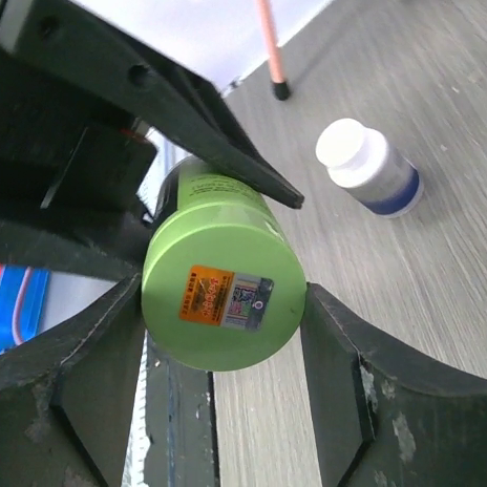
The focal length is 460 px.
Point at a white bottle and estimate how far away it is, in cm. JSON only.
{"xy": [367, 169], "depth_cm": 33.7}
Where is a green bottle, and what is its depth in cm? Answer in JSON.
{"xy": [223, 281], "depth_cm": 13.2}
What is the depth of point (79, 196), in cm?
18.8
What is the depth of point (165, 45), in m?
0.689
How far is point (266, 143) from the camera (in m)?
0.554
